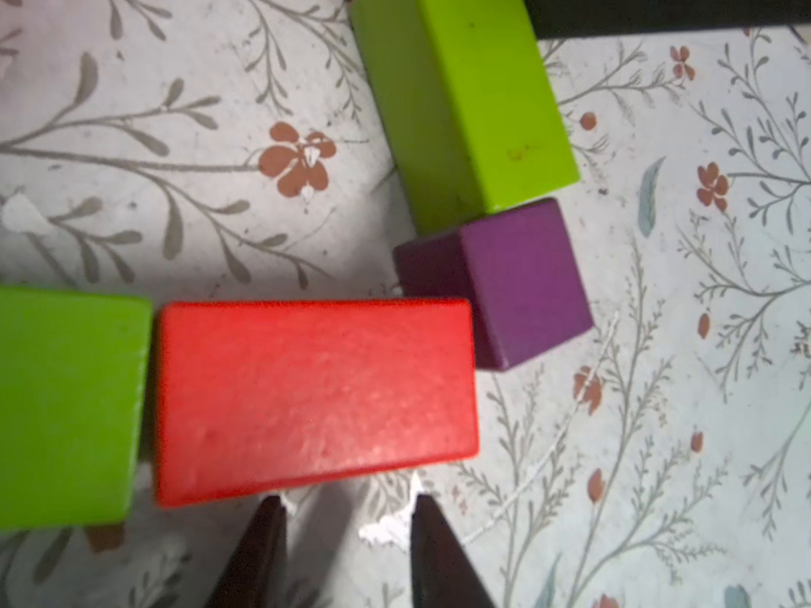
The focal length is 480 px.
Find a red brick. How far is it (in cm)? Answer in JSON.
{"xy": [315, 398], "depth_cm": 8.0}
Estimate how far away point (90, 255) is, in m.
0.10
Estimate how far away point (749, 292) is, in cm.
18.1
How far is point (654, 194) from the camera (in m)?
0.17
